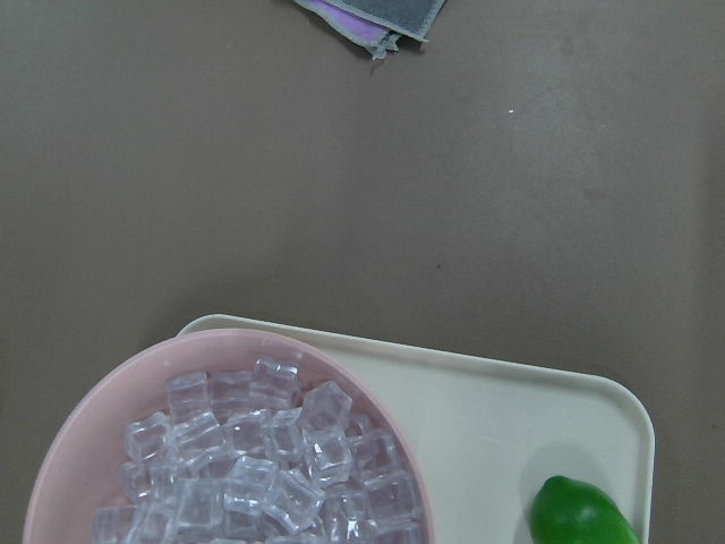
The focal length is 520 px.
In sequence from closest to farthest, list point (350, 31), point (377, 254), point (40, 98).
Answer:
1. point (377, 254)
2. point (350, 31)
3. point (40, 98)

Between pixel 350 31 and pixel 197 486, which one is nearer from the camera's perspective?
pixel 197 486

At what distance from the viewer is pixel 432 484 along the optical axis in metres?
0.33

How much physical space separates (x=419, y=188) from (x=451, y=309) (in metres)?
0.09

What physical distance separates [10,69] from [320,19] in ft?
0.88

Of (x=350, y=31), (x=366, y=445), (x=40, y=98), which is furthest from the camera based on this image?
(x=40, y=98)

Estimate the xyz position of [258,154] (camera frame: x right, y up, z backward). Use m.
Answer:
(-0.078, 0.086, -0.391)

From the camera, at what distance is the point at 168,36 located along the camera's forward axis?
16.74 inches

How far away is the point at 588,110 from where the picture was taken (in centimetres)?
36.2

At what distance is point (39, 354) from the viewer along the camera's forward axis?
0.38 m

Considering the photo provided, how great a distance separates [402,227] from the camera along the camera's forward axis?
1.194 ft

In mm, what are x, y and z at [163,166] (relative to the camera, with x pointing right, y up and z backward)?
(-153, 80, -400)

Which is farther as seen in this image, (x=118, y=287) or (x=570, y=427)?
(x=118, y=287)

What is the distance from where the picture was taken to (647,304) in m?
0.33

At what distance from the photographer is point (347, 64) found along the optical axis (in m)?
0.40

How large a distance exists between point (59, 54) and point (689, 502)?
0.56 m

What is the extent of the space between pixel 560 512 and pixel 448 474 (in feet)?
0.23

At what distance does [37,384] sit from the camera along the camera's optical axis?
0.38 meters

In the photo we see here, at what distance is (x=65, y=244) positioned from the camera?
0.40m

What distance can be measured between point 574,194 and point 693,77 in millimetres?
117

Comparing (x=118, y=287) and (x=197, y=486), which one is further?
(x=118, y=287)

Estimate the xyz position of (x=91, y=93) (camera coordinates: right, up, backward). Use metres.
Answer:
(-0.221, 0.143, -0.424)

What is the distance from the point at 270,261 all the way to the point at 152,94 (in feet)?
0.57
